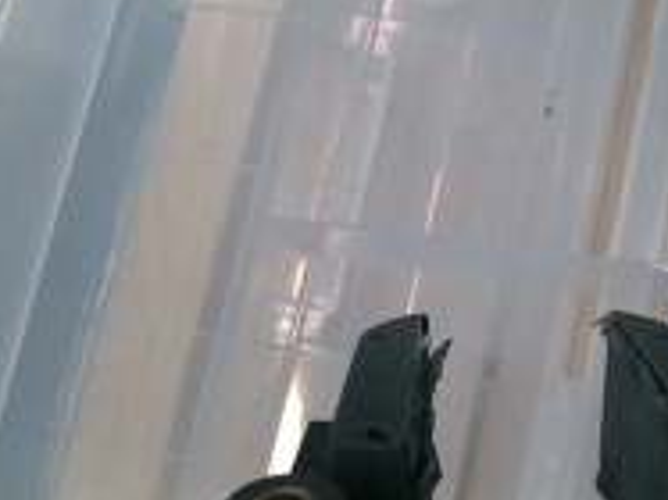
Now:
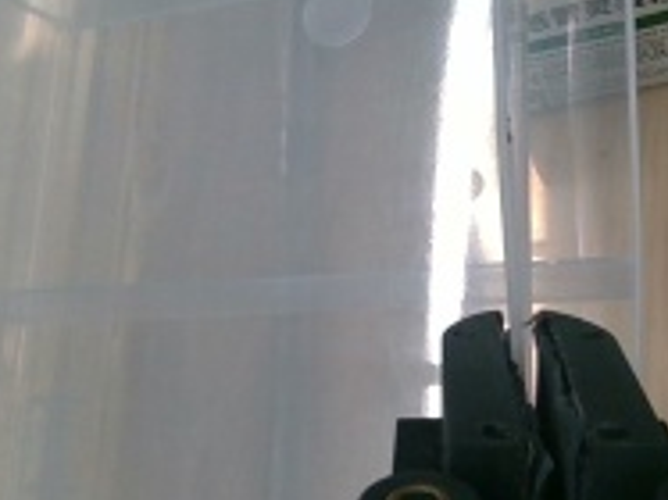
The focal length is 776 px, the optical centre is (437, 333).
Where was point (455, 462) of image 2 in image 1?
on the gripper
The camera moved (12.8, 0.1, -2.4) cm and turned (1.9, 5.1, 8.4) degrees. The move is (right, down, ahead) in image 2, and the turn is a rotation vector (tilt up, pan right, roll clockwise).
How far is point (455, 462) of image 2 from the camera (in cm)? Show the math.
In image 1: it moves with the camera, so can't triangulate
Depth ≈ 8.2 cm
